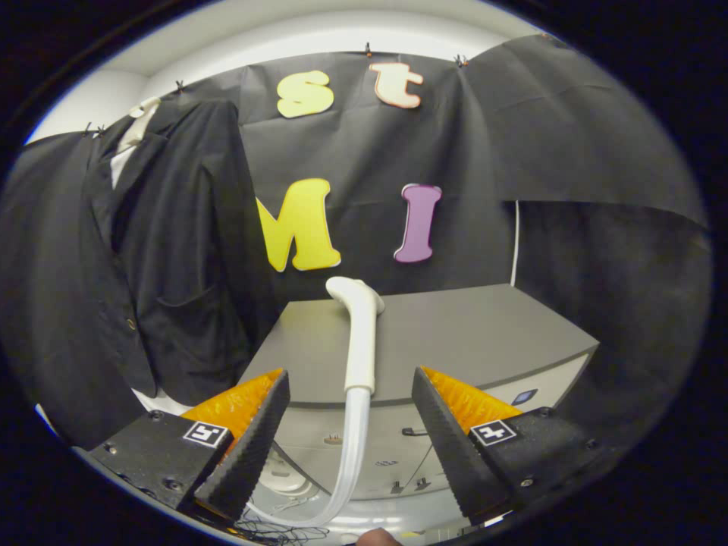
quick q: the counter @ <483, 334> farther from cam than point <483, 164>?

No

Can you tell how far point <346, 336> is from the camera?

370 millimetres

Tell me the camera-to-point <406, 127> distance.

666 millimetres

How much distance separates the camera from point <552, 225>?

589 millimetres

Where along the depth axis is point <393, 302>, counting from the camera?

502 millimetres

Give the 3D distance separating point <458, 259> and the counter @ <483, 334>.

540 millimetres

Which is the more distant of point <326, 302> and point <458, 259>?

Point <458, 259>

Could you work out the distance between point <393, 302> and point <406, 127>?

654 millimetres

